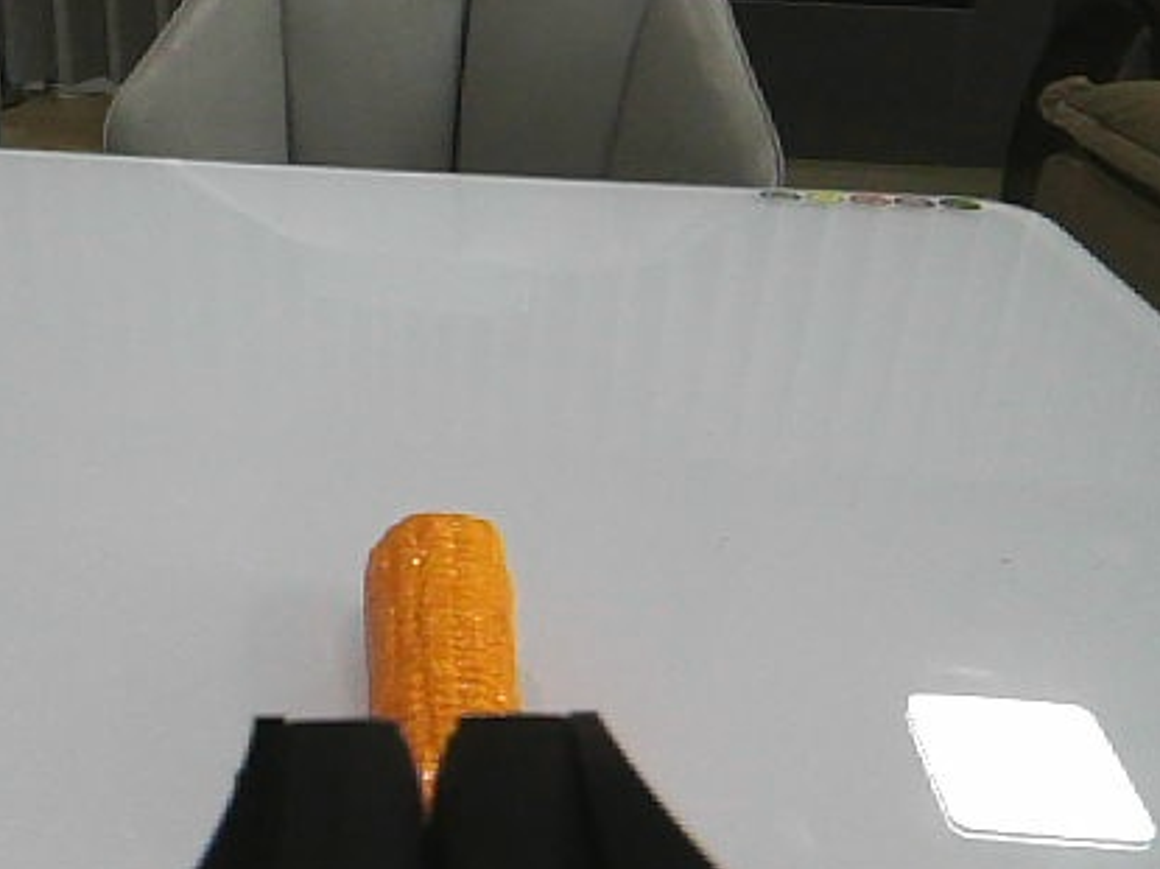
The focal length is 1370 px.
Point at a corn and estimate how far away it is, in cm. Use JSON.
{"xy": [443, 607], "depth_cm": 36.9}
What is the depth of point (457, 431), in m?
0.563
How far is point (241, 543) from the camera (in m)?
0.479
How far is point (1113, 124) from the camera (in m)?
1.468
